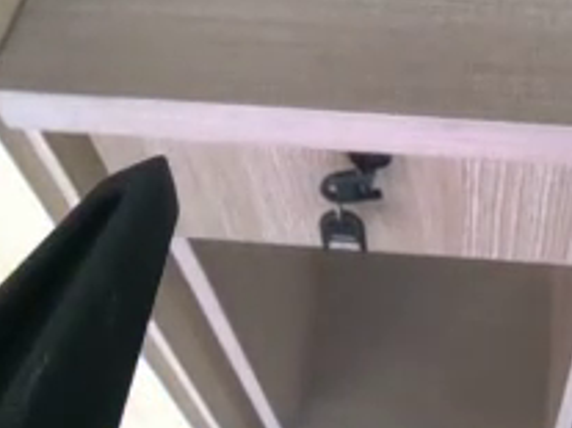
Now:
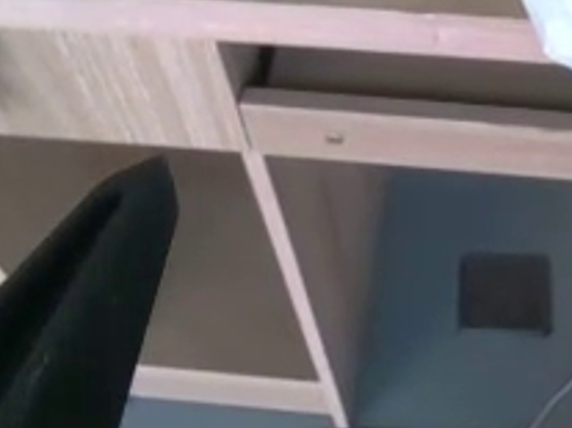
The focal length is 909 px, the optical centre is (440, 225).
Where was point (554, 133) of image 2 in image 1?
out of view
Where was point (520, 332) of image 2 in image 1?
out of view
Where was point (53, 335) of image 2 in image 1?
on the gripper
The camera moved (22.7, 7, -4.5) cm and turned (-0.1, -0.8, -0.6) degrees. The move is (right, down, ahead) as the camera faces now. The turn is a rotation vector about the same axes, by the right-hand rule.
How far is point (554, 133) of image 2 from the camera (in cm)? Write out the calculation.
Same point in image 1: out of view, so can't triangulate
Depth by eye ≈ 51.2 cm
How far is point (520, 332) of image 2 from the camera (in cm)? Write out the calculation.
Same point in image 1: out of view, so can't triangulate
Depth by eye ≈ 106.0 cm
